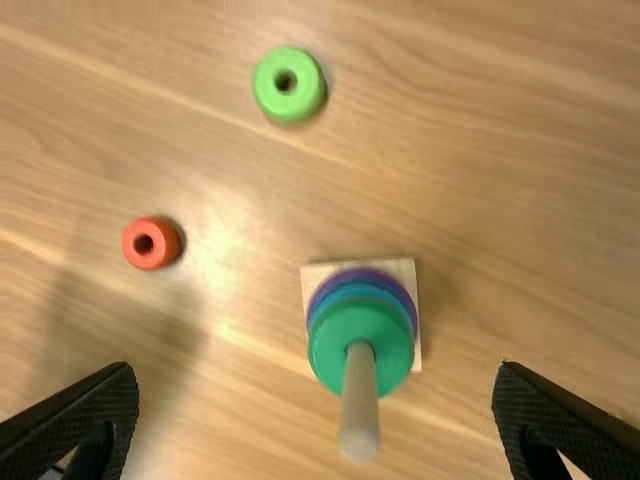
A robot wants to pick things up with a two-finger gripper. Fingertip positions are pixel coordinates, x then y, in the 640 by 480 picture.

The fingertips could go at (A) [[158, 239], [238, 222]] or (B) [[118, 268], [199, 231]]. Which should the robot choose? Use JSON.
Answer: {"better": "B", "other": "finger_hits_object"}

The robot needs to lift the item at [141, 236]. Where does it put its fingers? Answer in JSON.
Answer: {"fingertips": [[149, 203], [161, 280]]}

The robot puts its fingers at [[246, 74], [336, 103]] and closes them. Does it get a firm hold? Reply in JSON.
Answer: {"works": true}

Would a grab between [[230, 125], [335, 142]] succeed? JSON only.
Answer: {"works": false, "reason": "slips"}

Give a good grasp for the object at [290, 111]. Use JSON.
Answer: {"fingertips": [[249, 114], [332, 64]]}

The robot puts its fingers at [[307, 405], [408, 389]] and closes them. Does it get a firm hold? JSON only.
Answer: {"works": true}

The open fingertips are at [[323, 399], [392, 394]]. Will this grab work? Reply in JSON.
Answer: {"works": true}

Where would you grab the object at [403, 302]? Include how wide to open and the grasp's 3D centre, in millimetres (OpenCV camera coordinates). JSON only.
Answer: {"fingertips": [[314, 395], [404, 397]], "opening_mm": 37, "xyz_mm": [19, 64, 161]}

